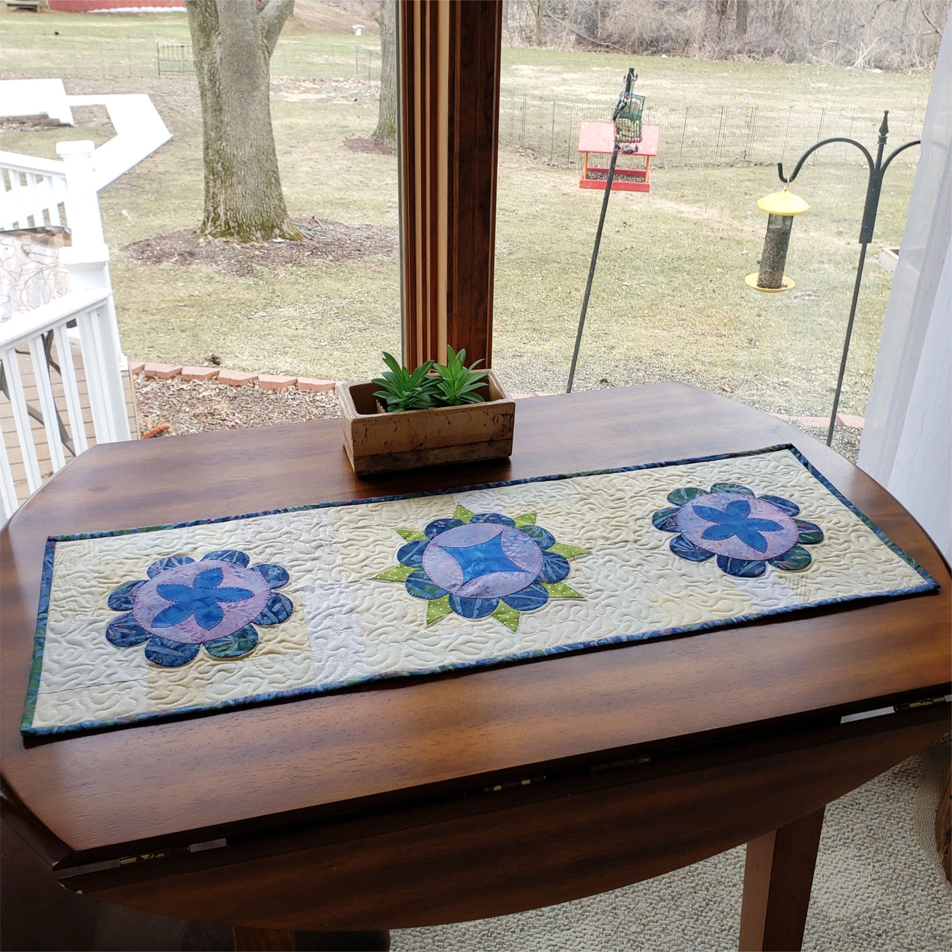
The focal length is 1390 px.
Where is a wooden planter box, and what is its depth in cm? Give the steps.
Position in the image: (425, 429)
Edges: (344, 433), (512, 425)
Size in pixels = √((512 - 344)² + (433 - 425)²) = 168 px
Physical size ≈ 23.8 cm
Distance = focal length · physical size / size in pixels = 1390 · 23.8 / 168 = 196.9 cm
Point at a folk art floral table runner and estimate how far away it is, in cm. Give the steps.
Position in the image: (435, 586)
Edges: (35, 640), (875, 526)
Size in pixels = √((875 - 35)² + (640 - 526)²) = 848 px
Physical size ≈ 108.7 cm
Distance = focal length · physical size / size in pixels = 1390 · 108.7 / 848 = 178.2 cm
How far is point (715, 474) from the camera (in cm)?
199.4
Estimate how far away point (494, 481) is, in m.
1.978
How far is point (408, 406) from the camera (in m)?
1.995
